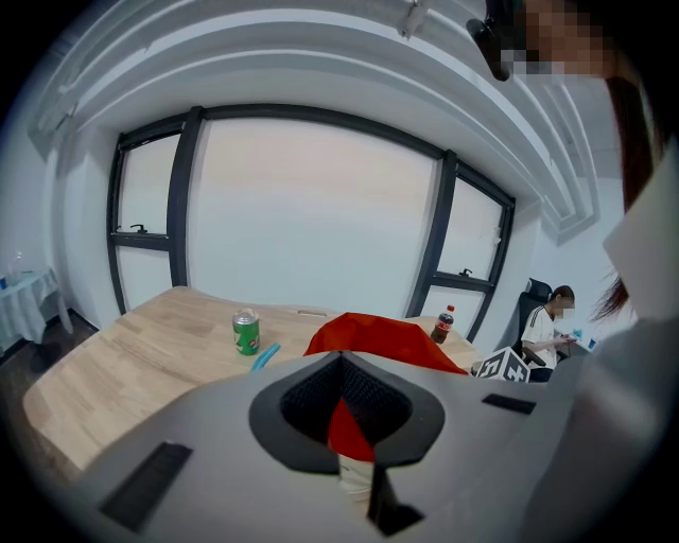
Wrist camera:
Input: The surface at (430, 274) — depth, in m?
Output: 1.011 metres
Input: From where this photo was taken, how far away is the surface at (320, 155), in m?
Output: 0.796 metres
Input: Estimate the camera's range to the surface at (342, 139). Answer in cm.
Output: 77.9 centimetres
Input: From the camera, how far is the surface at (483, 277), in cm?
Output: 118.9 centimetres
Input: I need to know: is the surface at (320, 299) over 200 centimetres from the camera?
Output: No
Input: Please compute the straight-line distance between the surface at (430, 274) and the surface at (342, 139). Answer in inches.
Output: 40.4 inches
